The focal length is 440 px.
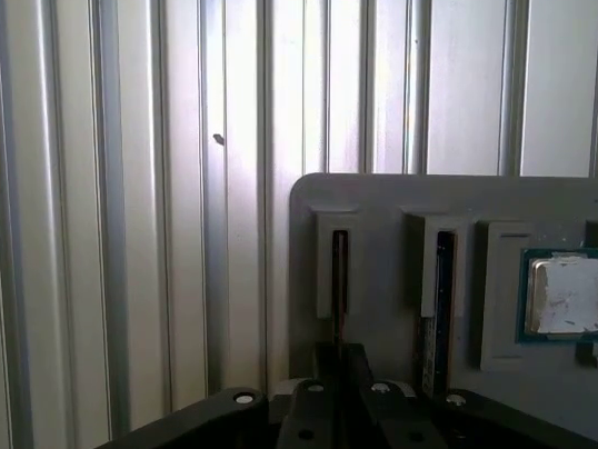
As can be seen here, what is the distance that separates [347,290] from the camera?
0.164 meters

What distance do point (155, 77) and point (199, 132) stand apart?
2.6cm

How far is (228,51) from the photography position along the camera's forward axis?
16.8cm

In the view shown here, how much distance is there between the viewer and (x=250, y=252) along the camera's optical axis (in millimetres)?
174

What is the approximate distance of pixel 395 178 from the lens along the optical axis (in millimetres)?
167

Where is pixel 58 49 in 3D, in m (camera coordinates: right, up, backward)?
(-0.090, 0.065, -0.165)

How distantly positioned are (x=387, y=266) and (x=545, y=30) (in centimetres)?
11.2

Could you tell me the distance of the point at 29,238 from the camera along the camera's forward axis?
0.557 feet

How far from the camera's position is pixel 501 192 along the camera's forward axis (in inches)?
6.61

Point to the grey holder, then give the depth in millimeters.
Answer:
(395, 203), 166 millimeters

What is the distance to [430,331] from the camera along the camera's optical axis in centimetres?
16.7

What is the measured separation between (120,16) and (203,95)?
1.63 inches

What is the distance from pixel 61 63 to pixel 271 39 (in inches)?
3.11

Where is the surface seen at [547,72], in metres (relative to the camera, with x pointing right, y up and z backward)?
(0.099, 0.060, -0.173)

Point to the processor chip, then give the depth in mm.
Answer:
(567, 292), 160 mm

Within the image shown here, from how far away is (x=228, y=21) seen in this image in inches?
6.58
